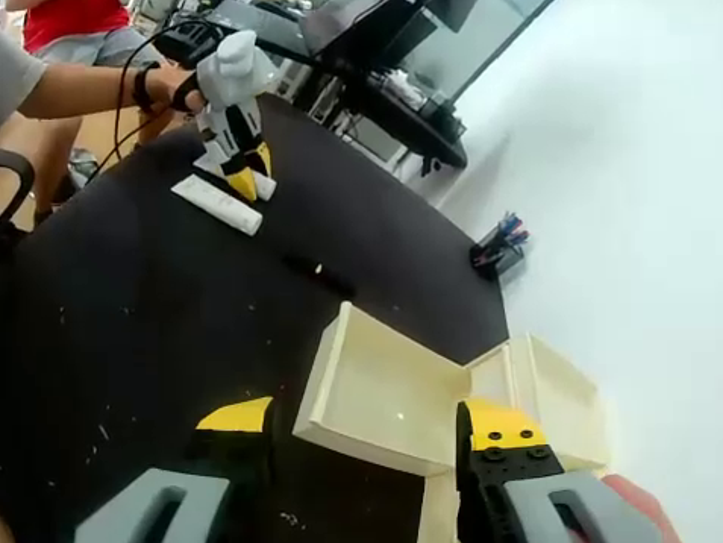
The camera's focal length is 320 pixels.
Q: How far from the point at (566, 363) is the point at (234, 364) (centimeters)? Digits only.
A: 36.5
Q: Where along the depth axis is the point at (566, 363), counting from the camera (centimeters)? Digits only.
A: 32.1
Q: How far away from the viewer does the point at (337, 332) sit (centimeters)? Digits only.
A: 28.1
